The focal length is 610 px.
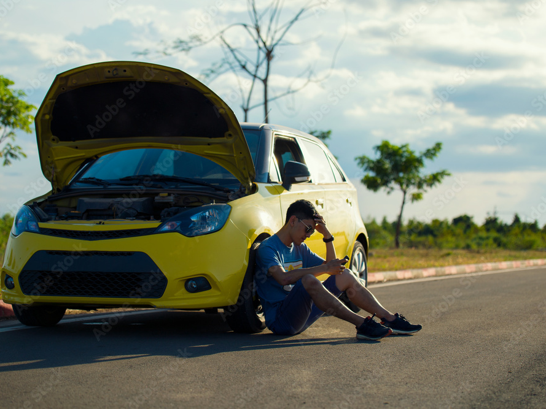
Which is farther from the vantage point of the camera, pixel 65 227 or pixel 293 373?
pixel 65 227

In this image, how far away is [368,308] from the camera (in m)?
5.05

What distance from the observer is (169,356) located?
4033 millimetres

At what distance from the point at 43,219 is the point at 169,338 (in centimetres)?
137

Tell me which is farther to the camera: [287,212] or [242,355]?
[287,212]

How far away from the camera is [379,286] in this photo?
385 inches

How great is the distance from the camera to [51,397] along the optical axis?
307 cm

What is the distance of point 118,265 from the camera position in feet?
14.7

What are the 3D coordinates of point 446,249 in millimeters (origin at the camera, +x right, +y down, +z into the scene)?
(7620, 1972, 26785)

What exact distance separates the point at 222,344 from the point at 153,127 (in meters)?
2.00

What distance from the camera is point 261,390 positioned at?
324 centimetres

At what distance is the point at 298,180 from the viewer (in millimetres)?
5380

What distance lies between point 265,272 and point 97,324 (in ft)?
5.72

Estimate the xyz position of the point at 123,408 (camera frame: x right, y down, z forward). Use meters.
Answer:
(-0.70, 0.97, 2.90)

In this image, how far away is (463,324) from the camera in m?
5.70

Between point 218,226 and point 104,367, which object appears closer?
point 104,367

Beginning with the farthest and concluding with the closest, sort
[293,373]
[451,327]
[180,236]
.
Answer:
[451,327]
[180,236]
[293,373]

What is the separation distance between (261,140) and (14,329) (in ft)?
8.72

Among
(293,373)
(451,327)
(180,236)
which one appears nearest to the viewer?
(293,373)

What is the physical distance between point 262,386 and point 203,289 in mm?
1348

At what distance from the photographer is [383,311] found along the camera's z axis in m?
5.04

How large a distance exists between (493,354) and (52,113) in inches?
158

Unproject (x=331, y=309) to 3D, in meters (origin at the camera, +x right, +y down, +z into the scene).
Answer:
(0.46, 0.82, 4.77)
